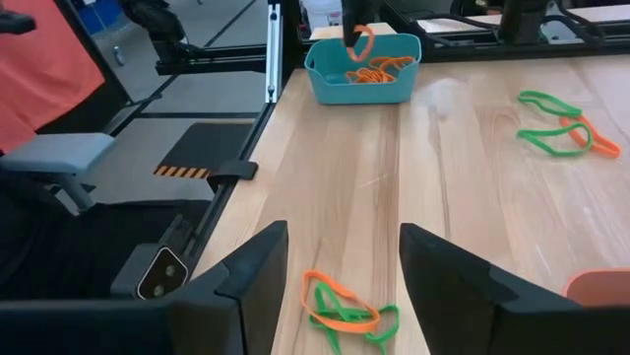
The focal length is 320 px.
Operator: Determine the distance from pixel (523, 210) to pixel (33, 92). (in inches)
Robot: 86.2 inches
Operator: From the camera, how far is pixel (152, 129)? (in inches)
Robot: 81.1 inches
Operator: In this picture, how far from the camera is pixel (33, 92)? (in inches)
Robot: 64.6 inches
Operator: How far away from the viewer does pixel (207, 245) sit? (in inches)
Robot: 12.4 inches
